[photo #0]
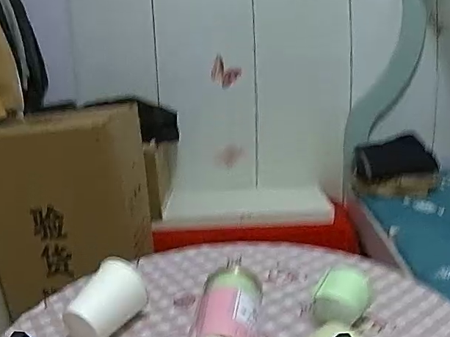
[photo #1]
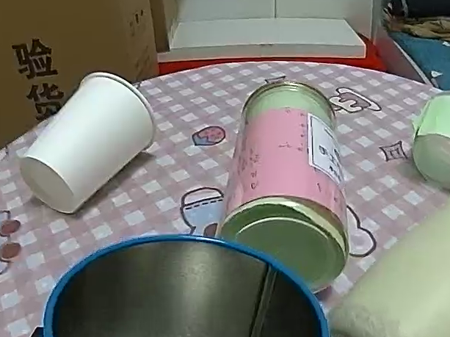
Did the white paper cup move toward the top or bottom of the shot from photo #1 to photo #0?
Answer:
bottom
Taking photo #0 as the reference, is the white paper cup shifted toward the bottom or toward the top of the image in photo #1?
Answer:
toward the top
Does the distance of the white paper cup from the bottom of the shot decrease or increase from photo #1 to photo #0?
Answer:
decrease
